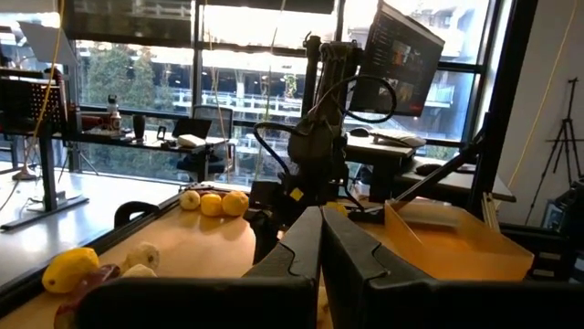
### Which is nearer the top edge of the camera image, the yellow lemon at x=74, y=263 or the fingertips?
The fingertips

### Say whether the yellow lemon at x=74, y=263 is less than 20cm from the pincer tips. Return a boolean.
False

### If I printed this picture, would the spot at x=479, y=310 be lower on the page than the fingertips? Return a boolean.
True

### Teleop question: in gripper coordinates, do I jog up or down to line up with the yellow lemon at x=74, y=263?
Down

